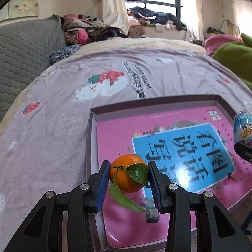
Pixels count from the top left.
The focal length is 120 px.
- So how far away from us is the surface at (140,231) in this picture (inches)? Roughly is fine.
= 4
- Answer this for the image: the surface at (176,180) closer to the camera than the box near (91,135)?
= Yep.
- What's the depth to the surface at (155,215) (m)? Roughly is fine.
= 0.12
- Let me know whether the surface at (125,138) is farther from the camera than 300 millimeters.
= Nope.
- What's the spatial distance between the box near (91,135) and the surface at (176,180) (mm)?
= 143
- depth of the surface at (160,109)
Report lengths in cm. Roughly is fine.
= 23
